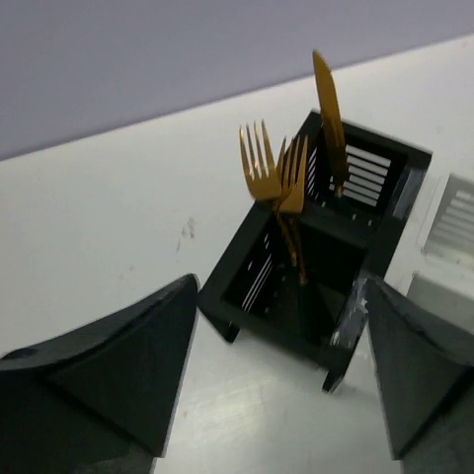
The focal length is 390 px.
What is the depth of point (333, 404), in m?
0.347
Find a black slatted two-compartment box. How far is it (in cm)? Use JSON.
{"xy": [250, 291], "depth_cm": 31.5}
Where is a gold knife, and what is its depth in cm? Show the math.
Pixel: (331, 118)
Edge pixels: (318, 52), (343, 185)
Size in the image = √((343 − 318)² + (185 − 52)²) = 135 px
True size ≈ 10.8 cm
Depth = focal length × true size ÷ size in the image = 390 × 10.8 ÷ 135 = 31.2 cm
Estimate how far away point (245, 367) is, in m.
0.361
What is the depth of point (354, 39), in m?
0.501
